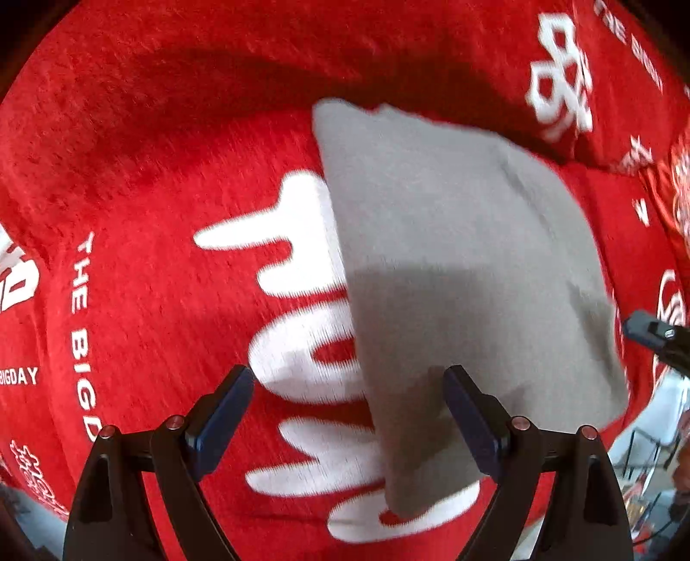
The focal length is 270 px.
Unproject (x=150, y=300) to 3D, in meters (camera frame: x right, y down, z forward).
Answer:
(-0.155, 0.005, 0.169)

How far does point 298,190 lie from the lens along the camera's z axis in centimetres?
19.4

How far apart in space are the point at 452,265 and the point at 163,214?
236 millimetres

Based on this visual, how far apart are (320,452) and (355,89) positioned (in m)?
0.282

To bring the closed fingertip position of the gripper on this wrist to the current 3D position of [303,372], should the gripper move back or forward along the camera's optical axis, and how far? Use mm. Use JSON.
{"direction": "forward", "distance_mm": 35}

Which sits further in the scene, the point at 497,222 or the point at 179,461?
the point at 497,222

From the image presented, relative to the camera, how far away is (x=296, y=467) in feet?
0.495

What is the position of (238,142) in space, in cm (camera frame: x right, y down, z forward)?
(-9.6, -13.4, 19.5)

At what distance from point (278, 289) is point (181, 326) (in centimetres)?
7.9

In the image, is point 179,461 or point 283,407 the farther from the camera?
point 283,407

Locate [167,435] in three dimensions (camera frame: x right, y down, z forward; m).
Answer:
(-0.058, 0.047, 0.064)

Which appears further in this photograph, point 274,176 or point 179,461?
point 274,176

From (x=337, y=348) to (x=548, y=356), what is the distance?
154 mm

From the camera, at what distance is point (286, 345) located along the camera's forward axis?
0.169 m

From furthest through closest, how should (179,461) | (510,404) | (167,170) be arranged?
(167,170) → (510,404) → (179,461)

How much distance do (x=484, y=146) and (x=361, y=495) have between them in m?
0.316

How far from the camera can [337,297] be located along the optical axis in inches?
6.98

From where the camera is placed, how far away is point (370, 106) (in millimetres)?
202

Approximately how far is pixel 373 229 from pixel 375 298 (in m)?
0.043

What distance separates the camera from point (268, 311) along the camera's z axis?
0.569ft

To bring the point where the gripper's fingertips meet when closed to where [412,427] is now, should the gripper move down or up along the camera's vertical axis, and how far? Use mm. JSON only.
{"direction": "down", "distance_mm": 38}

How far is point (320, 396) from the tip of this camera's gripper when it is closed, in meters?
0.049

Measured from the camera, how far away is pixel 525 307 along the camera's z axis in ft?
0.517

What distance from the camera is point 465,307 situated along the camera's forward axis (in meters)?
0.151

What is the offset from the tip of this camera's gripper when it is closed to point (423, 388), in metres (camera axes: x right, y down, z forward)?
(0.043, 0.017, 0.005)

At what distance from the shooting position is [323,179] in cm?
19.9

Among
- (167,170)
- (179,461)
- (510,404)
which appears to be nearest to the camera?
(179,461)
